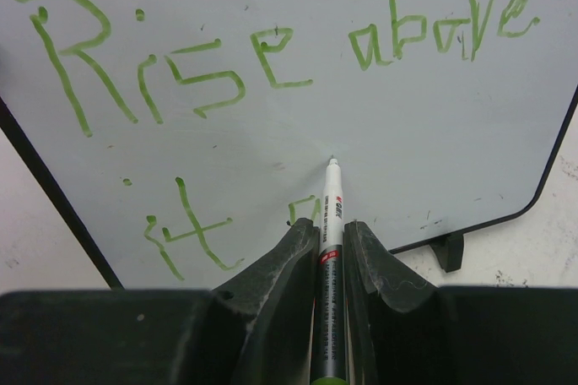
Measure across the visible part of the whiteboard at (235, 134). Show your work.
Actual size ≈ 29.4 cm
Edges: (8, 134), (561, 134)
Size in pixels = 561 - 8 = 553 px
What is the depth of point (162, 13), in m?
0.127
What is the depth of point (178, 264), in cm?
21.1
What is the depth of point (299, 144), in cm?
18.1
